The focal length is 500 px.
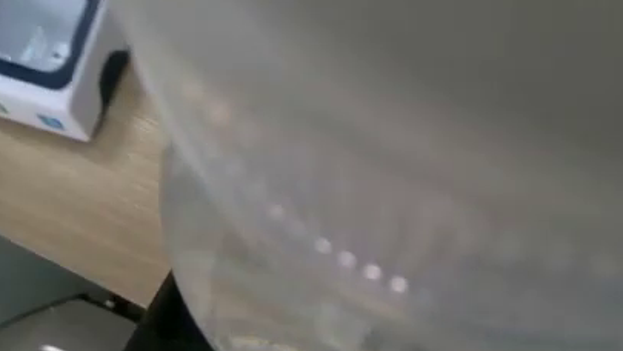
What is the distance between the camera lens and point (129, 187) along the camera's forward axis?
1.345 feet

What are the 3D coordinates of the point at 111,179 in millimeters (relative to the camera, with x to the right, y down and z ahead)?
(-159, 4, 411)

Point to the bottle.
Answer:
(454, 165)

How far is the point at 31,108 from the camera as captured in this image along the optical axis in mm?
375

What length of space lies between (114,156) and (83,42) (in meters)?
0.090

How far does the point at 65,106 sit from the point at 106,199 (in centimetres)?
8.0

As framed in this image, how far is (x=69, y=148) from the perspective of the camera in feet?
1.365

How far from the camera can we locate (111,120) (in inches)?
16.73

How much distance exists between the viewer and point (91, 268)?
0.389m

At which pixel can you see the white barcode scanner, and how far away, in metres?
(23, 40), 0.379 metres

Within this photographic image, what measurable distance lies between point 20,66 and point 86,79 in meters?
0.046

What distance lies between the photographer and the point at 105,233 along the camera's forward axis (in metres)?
0.397

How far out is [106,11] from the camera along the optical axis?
1.264 feet

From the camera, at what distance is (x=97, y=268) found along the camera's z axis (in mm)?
389

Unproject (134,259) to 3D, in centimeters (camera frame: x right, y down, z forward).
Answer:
(-13.6, 6.5, 39.2)

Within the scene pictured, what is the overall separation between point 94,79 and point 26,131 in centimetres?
8.6
